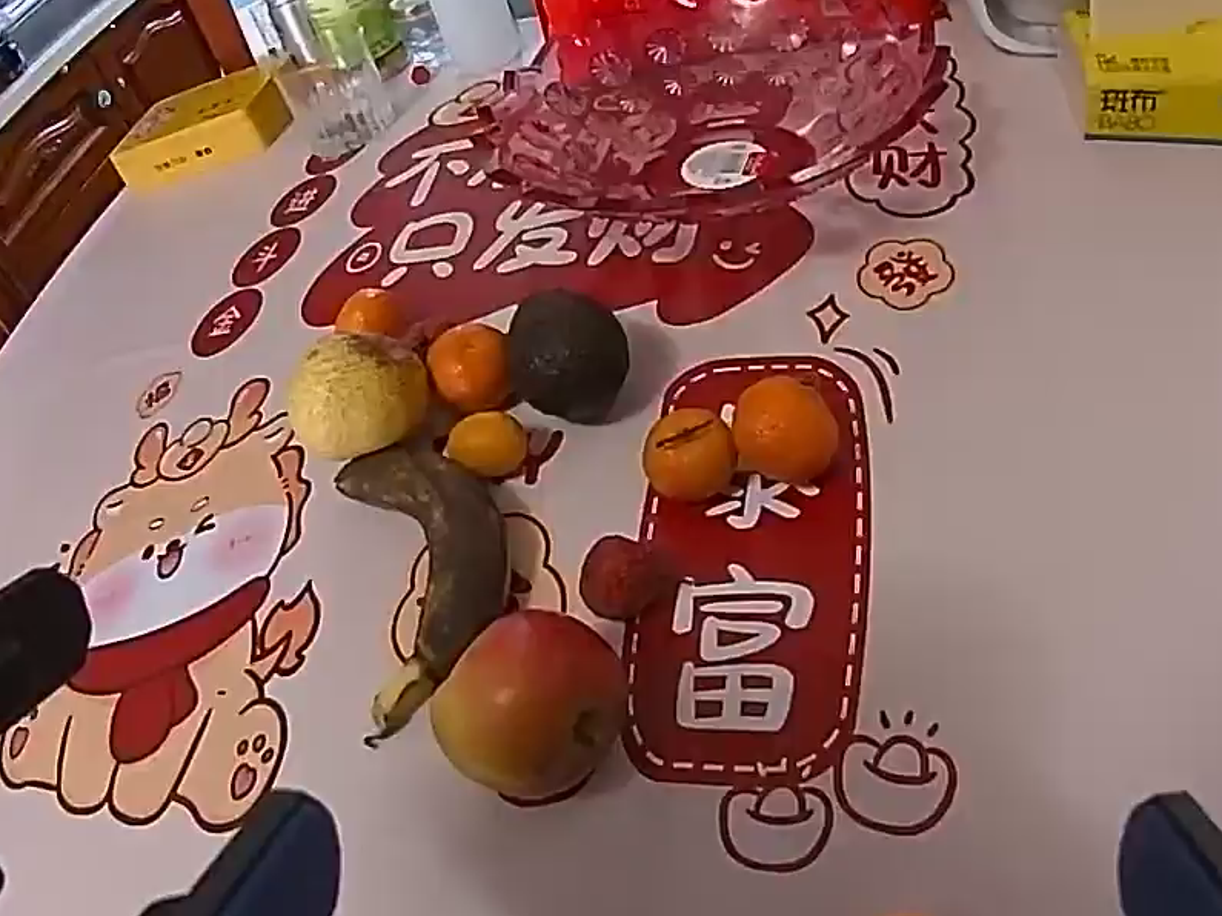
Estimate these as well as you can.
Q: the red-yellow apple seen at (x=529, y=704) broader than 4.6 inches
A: no
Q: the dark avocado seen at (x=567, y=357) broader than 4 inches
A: no
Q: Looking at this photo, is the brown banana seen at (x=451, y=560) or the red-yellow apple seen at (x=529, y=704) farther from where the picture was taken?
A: the brown banana
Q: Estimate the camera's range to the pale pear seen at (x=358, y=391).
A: around 15.7 inches
